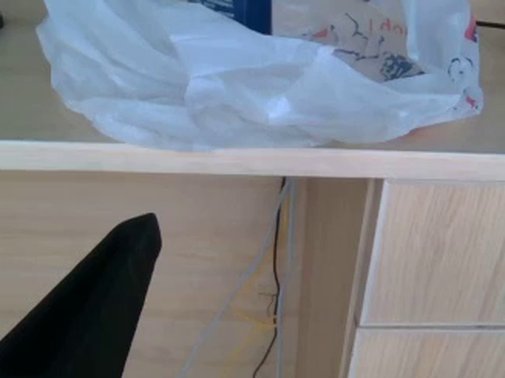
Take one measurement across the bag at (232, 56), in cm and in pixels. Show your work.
True size ≈ 28.4 cm
Endpoints: (47, 56), (477, 56)
Size in the image = 477 − 47 = 430 px
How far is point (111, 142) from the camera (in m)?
0.280
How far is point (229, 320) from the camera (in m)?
1.000
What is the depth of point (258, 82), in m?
0.205
